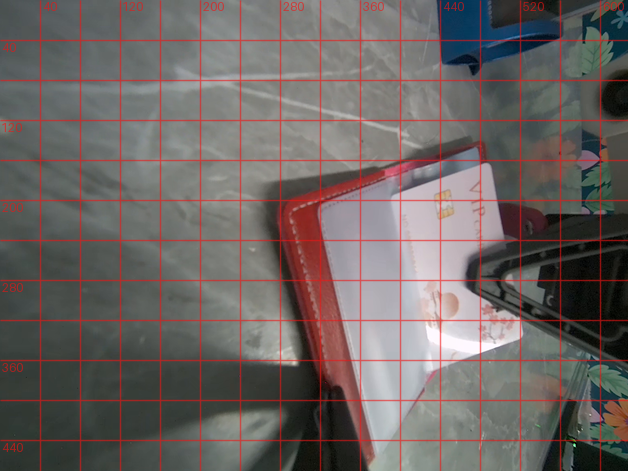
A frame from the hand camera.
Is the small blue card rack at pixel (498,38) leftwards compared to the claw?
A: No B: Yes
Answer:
A
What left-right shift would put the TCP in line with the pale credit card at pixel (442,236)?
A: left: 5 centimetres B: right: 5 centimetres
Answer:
B
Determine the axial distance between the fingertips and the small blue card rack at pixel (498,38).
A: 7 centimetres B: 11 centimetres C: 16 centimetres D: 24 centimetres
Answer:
B
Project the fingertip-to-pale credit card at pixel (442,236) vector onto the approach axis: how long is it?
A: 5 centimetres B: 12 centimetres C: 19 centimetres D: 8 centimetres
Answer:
A
